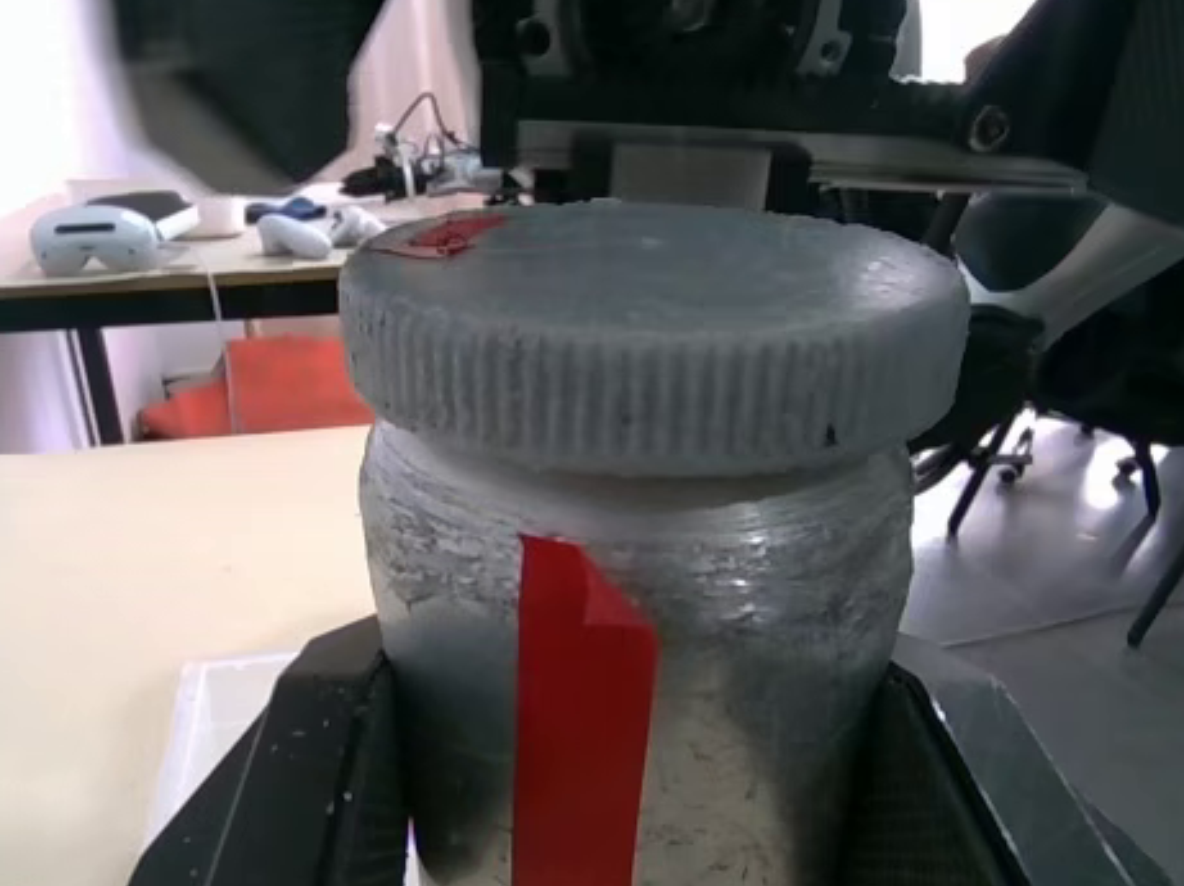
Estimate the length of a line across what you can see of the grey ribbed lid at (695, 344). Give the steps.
Real size ≈ 4.3 cm
Edge pixels: (342, 322), (958, 361)
Size in pixels = sqrt((958 - 342)^2 + (361 - 322)^2) = 617 px
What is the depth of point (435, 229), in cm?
8.5
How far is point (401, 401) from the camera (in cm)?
6.8
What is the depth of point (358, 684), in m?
0.08
